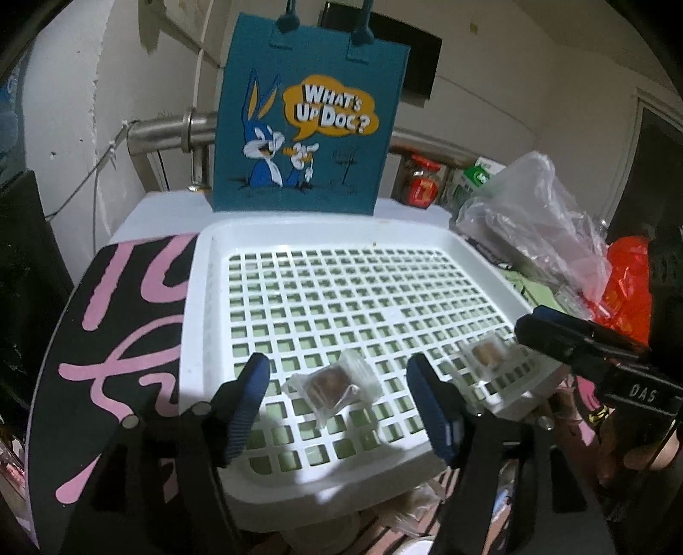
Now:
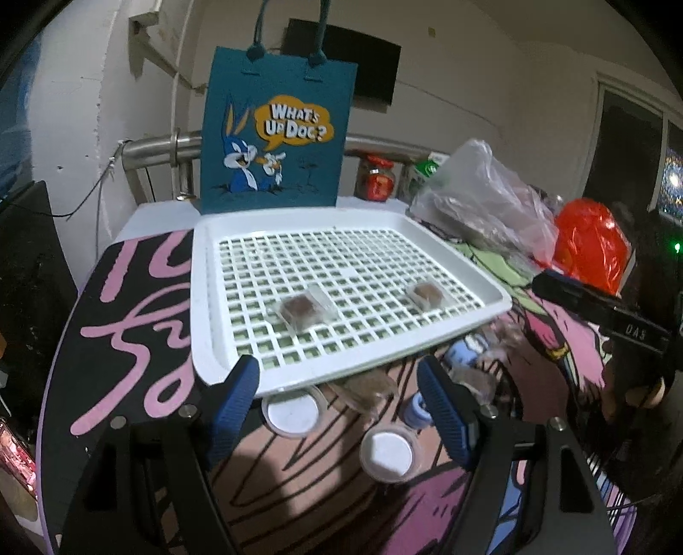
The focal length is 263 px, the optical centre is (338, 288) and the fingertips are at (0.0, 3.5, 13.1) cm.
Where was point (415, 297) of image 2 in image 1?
[473, 360]
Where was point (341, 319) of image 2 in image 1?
[384, 394]
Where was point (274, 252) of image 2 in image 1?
[298, 278]
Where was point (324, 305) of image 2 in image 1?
[362, 376]
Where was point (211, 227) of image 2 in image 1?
[219, 236]
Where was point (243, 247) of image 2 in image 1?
[259, 268]
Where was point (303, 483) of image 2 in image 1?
out of view
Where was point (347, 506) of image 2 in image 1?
out of view
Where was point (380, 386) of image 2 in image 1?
[426, 496]
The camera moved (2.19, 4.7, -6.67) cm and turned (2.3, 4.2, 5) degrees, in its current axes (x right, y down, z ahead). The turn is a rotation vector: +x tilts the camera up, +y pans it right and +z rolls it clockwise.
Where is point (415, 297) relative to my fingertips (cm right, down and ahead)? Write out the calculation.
Same point in image 1: (473, 360)
Lens distortion: too large to triangulate
Depth: about 25.4 cm
Right of the camera: about 7.7 cm
Down from the camera: about 0.9 cm
Offset = (right, down, depth) - fingertips = (7.7, 0.9, 25.4) - (0.0, 3.5, 13.1) = (7.7, -2.6, 12.3) cm
Is that point where the fingertips would close? no
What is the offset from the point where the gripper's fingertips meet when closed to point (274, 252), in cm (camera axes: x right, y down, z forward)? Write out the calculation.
Same point in image 1: (298, 278)
Lens distortion: small
With the camera's turn undone = (298, 278) rotated by (-2.3, -4.2, -5) degrees = (278, 293)
Shift in y = 293 - 252 = 41 px
Pixels from centre = 293 - 288 = 5 px
Depth = (focal length * move down - pixels from centre * move ahead) / shift = (263 * 4.7 - 5 * (-6.67)) / 41 = (1236.1 - (-33.35)) / 41 = 1269.45 / 41 = 31.0 cm
Right of the camera: about -7.8 cm
Down from the camera: about -4.4 cm
Offset = (right, down, depth) - fingertips = (-7.8, -4.4, 31.0) - (0.0, 3.5, 13.1) = (-7.8, -7.9, 17.9) cm
Is that point where the fingertips would close? no
